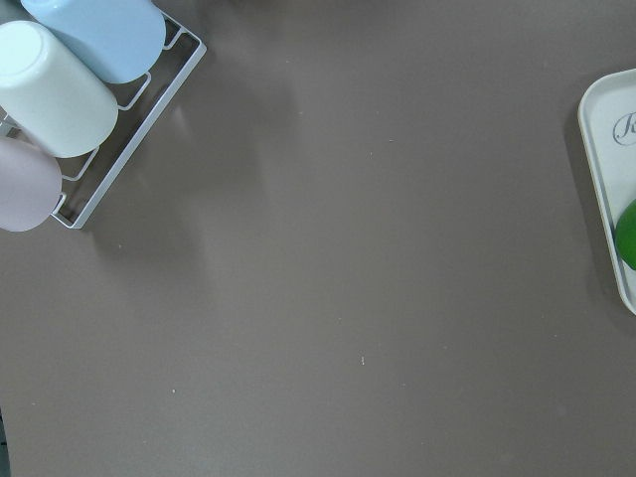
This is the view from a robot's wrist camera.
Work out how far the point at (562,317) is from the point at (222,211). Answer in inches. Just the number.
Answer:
12.9
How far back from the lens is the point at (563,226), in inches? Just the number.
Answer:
16.2
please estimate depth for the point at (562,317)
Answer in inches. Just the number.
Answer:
16.1
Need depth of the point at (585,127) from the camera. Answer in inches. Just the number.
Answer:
15.9
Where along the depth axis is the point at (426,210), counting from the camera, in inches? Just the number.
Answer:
16.8
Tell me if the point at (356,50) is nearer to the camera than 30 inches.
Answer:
Yes
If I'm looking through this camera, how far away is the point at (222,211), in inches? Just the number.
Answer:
17.7
